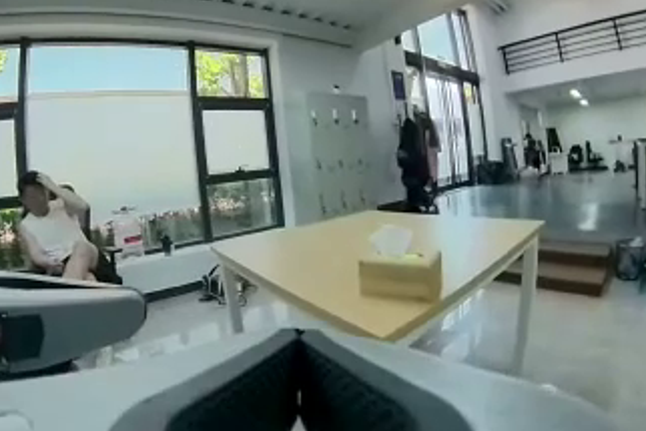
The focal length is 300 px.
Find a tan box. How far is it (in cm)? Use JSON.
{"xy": [412, 277], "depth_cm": 56.2}
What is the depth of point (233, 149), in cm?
318.0
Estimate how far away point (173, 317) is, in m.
2.199
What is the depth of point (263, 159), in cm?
337.8
